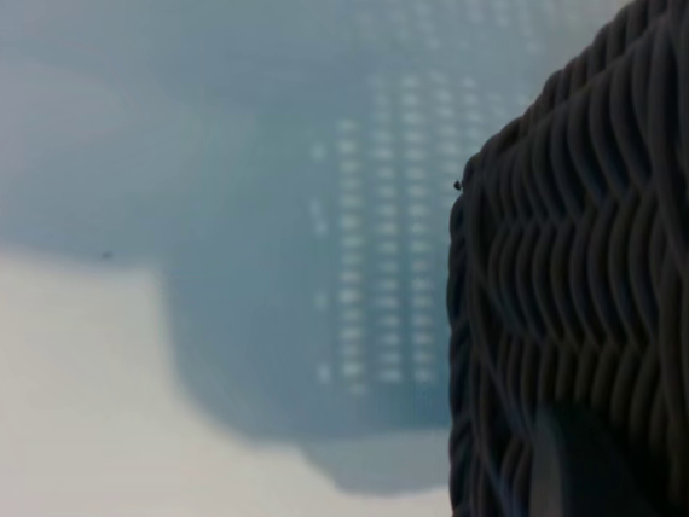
### am i right that pixel x=365, y=145 is further from camera than pixel x=73, y=112
yes

### Estimate the real-world distance between pixel x=73, y=112 and pixel x=389, y=29. [cm]
11.5

### Range to pixel x=370, y=296? [cm]
23.1

### distance camera pixel x=230, y=453
[cm]
21.8

### From this vantage point, how far off is pixel x=122, y=110? [cm]
20.3

### Tell me if pixel x=288, y=439 is nearer to the camera than 50 centimeters.
yes

